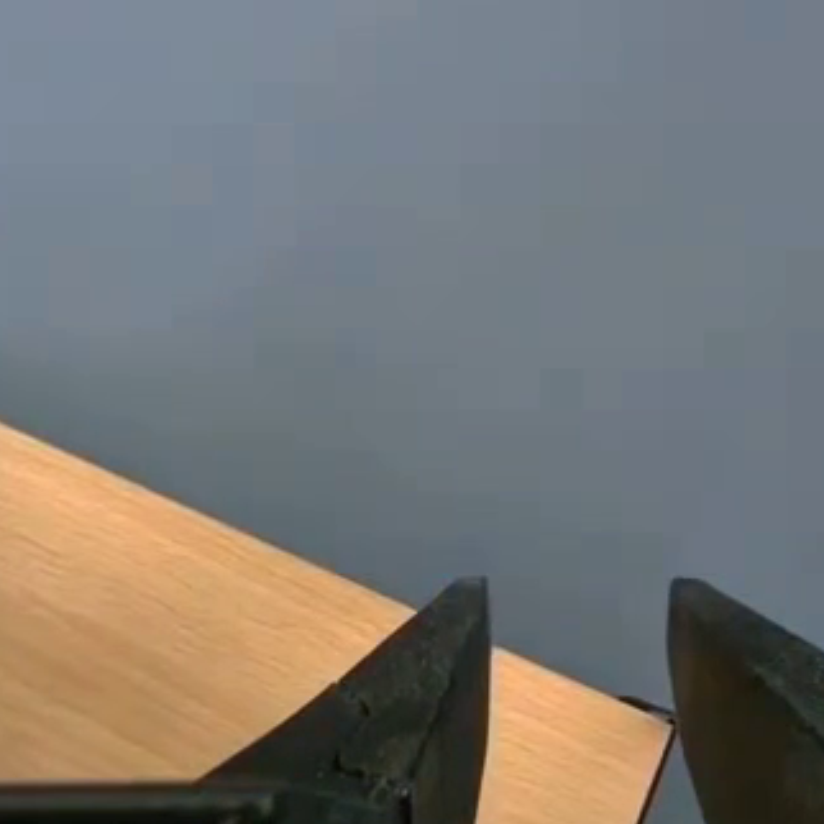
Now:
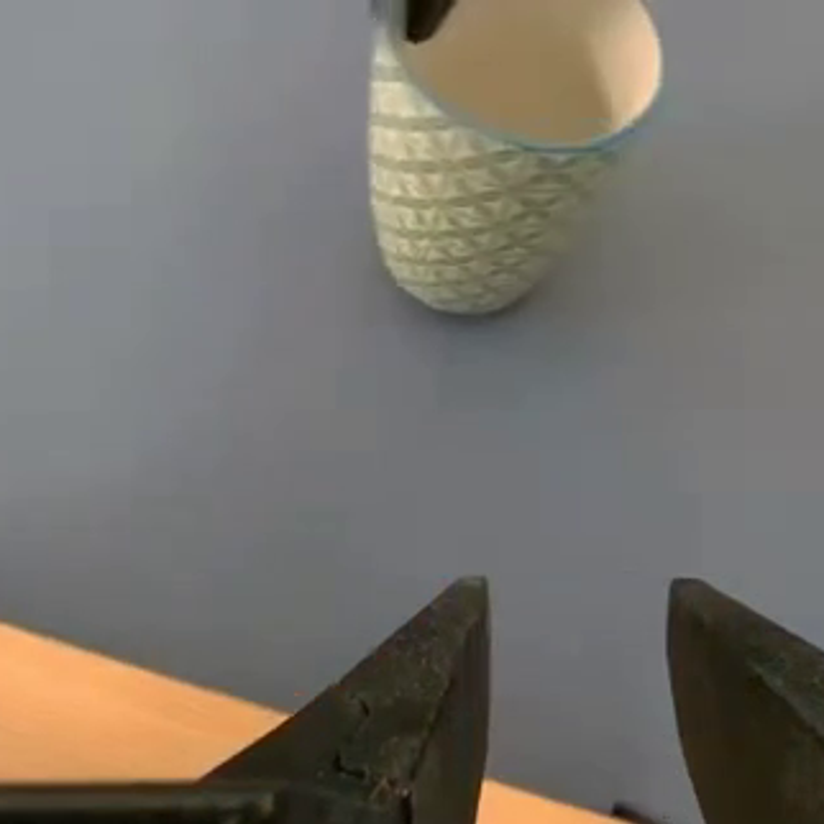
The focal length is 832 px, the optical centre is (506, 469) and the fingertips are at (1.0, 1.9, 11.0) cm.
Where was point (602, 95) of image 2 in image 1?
out of view
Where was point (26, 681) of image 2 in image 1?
[64, 500]
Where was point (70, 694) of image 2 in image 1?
[106, 517]
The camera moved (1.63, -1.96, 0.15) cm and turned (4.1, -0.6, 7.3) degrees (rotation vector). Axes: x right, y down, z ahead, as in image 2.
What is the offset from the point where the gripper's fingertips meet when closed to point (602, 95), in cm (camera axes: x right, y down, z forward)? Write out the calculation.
In image 1: out of view, so can't triangulate
Depth ≈ 24.6 cm
Right of the camera = (x − centre x) × depth ÷ focal length = (602 − 506) × 24.6 ÷ 832 = 2.8 cm
Down from the camera = (y − centre y) × depth ÷ focal length = (95 − 469) × 24.6 ÷ 832 = -11.1 cm
Offset = (right, down, depth) − fingertips = (2.8, -11.1, 24.6) − (1.0, 1.9, 11.0) = (1.8, -13.0, 13.6) cm
Between the fingers? no
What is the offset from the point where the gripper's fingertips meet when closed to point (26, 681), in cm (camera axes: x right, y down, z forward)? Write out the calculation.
In image 1: (64, 500)
Lens distortion: small
Corrected for the turn = (64, 500) rotated by (-4.1, 0.6, -7.3) degrees = (83, 615)
Shift in y = 615 − 681 = -66 px
Pixels from centre = 615 − 469 = 146 px
Depth = (focal length × move down − pixels from centre × move ahead) ÷ shift = (832 × (-1.96) − 146 × 0.15) ÷ (-66) = (-1630.72 − 21.9) ÷ (-66) = -1652.62 ÷ (-66) = 25.0 cm
Right of the camera ≈ -14.6 cm
Down from the camera ≈ 6.5 cm
Offset = (right, down, depth) − fingertips = (-14.6, 6.5, 25.0) − (1.0, 1.9, 11.0) = (-15.6, 4.6, 14.0) cm
Between the fingers? no
